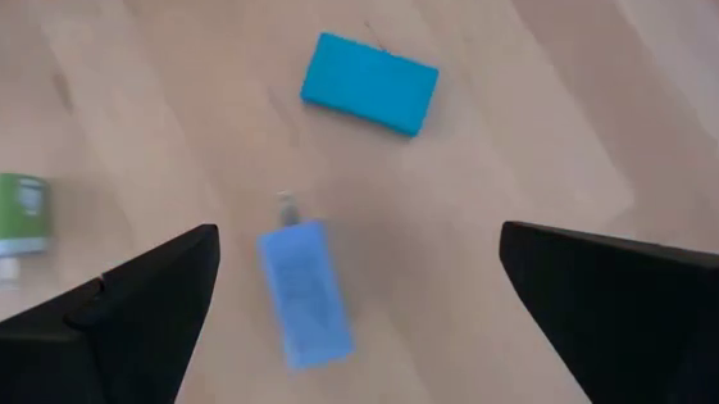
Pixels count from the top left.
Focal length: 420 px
Wrist camera view: which way, up or down, to aim the gripper at the lilac-blue block located at x=318, y=341?
Answer:
down
Does the lilac-blue block located at x=318, y=341 appear on the left or right relative to the tool tip?
Answer:
left
find the forward offset of the lilac-blue block located at x=318, y=341 from the fingertips along the tool axis
(Unit: metres)
Answer:
0.033 metres
